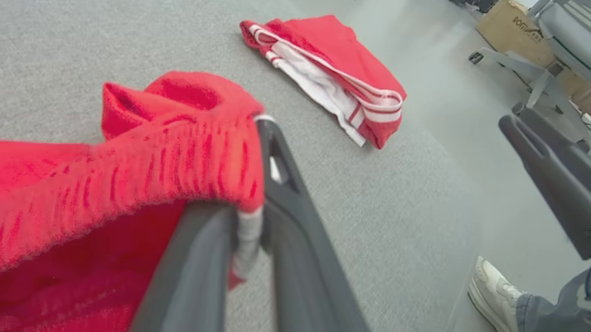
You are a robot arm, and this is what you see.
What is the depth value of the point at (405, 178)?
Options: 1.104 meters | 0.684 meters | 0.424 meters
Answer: 0.424 meters
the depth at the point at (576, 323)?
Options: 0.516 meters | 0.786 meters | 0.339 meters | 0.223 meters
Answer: 0.786 meters
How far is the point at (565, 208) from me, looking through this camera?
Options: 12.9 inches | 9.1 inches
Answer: 9.1 inches
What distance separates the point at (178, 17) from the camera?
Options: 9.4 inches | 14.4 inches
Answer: 14.4 inches
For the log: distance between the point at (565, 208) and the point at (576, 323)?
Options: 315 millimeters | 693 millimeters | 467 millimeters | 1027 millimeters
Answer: 693 millimeters
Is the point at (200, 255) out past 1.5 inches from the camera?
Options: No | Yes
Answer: Yes
